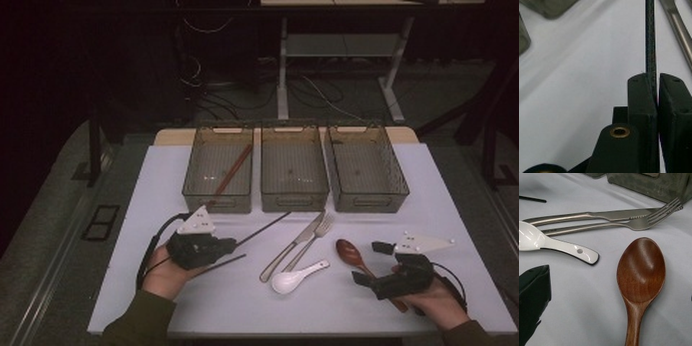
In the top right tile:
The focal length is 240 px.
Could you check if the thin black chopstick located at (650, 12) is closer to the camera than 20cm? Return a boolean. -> true
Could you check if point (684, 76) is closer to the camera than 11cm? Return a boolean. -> false
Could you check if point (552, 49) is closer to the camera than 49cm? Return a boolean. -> true
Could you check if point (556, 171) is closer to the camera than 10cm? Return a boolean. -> true
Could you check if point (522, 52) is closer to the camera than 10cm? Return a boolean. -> false
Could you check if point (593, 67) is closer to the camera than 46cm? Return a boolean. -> true
